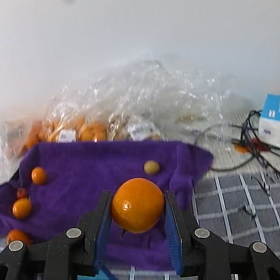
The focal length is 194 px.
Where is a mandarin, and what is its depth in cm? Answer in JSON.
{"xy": [137, 205], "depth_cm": 10.2}
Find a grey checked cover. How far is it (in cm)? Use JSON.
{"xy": [260, 216], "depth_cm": 21.9}
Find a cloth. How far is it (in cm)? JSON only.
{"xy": [63, 200], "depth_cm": 31.0}
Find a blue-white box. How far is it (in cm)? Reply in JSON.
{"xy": [279, 122], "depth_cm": 29.8}
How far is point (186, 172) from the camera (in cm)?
28.6
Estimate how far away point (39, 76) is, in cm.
46.4
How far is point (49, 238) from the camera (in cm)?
22.6
